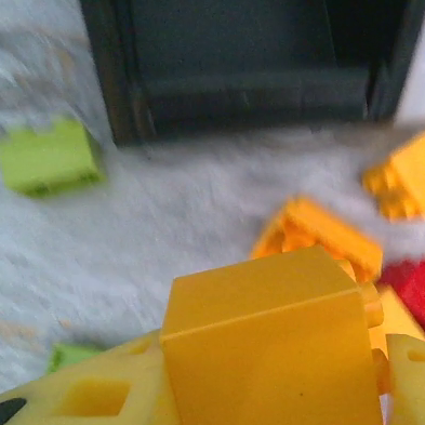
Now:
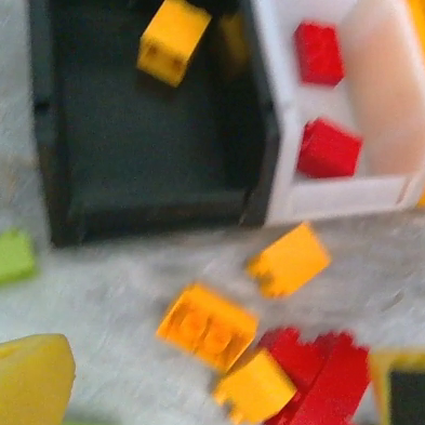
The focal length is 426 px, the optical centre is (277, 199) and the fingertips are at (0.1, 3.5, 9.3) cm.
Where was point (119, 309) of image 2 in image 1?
[204, 227]
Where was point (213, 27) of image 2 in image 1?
out of view
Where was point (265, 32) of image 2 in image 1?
out of view
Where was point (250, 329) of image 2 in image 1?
[373, 258]
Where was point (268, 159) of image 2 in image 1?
[413, 14]
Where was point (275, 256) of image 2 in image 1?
[408, 164]
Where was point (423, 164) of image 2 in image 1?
out of view
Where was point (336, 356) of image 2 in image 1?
out of view
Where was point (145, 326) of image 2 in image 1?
[236, 248]
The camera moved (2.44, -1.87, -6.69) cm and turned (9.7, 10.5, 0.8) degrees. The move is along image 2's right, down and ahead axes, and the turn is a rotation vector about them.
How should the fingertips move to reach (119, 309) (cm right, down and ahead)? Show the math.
In image 1: (204, 227)
Lens distortion: small
With the camera's turn undone = (204, 227) rotated by (-9.7, -10.5, -0.8) degrees = (118, 306)
Shift in y = 306 - 309 = -3 px, too small to triangulate
Estimated depth ≈ 24.8 cm
Right of the camera = (x - centre x) * depth / focal length = (119 - 277) * 24.8 / 426 = -9.2 cm
Down from the camera = (y - centre y) * depth / focal length = (309 - 199) * 24.8 / 426 = 6.4 cm
Offset = (right, down, depth) - fingertips = (-9.2, 6.4, 24.8) - (0.1, 3.5, 9.3) = (-9.3, 2.9, 15.5) cm
If I closed now, would that point be between the fingertips? no
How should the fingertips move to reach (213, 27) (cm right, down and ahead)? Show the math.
In image 1: out of view, so can't triangulate
Estimated depth ≈ 29.2 cm
Right of the camera = (x - centre x) * depth / focal length = (213 - 277) * 29.2 / 426 = -4.4 cm
Down from the camera = (y - centre y) * depth / focal length = (27 - 199) * 29.2 / 426 = -11.8 cm
Offset = (right, down, depth) - fingertips = (-4.4, -11.8, 29.2) - (0.1, 3.5, 9.3) = (-4.5, -15.3, 19.9) cm
If I closed now, would that point be between the fingertips? no
